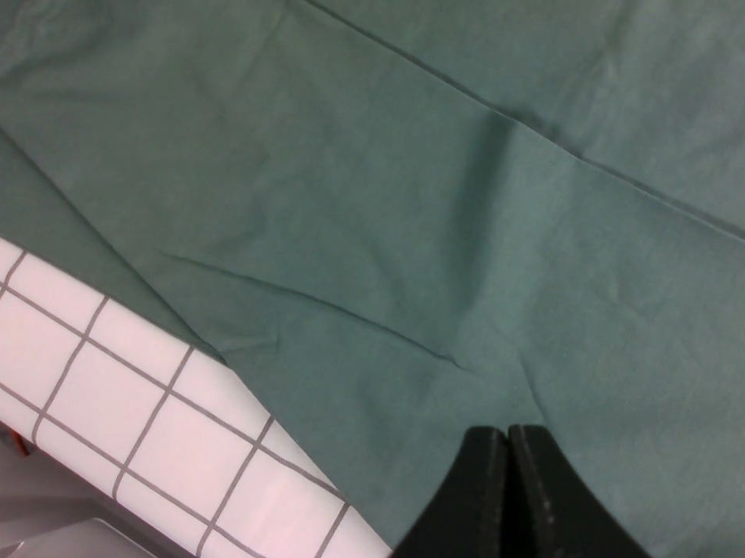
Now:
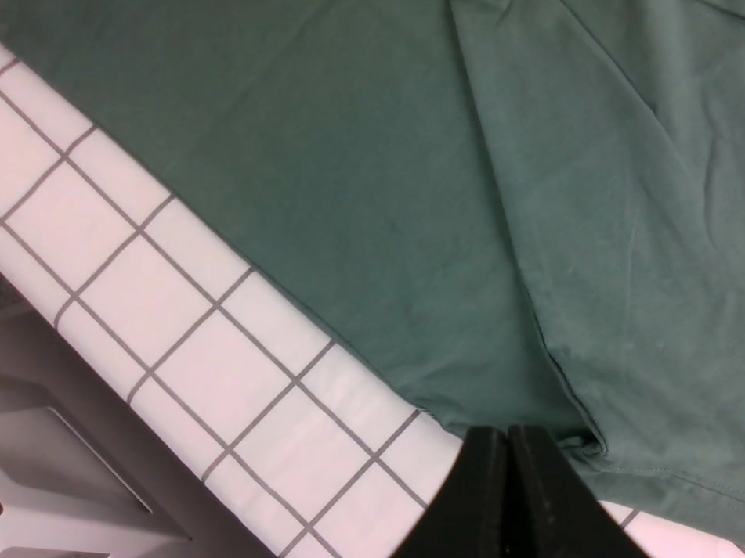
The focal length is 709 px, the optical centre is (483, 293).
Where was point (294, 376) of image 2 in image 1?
[255, 440]
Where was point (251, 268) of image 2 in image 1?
[190, 347]
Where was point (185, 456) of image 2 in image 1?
[174, 541]
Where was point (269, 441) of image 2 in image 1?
[245, 508]
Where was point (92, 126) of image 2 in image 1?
[22, 252]
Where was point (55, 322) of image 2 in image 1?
[33, 440]
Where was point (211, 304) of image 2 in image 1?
[163, 390]
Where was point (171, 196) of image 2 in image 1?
[105, 298]
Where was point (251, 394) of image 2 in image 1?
[219, 467]
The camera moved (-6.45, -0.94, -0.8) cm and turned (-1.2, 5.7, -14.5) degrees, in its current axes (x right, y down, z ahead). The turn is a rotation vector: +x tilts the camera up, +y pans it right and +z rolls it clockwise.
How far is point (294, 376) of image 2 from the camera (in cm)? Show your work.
Same point in image 1: (255, 440)
Lens distortion: small
With the camera's turn undone = (255, 440) rotated by (1.2, -5.7, 14.5) degrees = (147, 357)
Shift in x = 147 − 294 = -147 px
Pixels from centre = 147 − 483 = -336 px
Depth = (focal length × move right − pixels from centre × move ahead) ÷ shift = (709 × (-6.45) − (-336) × (-0.8)) ÷ (-147) = (-4573.05 − 268.8) ÷ (-147) = -4841.85 ÷ (-147) = 32.9 cm
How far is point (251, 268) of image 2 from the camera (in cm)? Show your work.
Same point in image 1: (190, 347)
Lens distortion: small
With the camera's turn undone = (190, 347) rotated by (1.2, -5.7, 14.5) degrees = (102, 247)
Shift in x = 102 − 251 = -149 px
Pixels from centre = 102 − 483 = -381 px
Depth = (focal length × move right − pixels from centre × move ahead) ÷ shift = (709 × (-6.45) − (-381) × (-0.8)) ÷ (-149) = (-4573.05 − 304.8) ÷ (-149) = -4877.85 ÷ (-149) = 32.7 cm
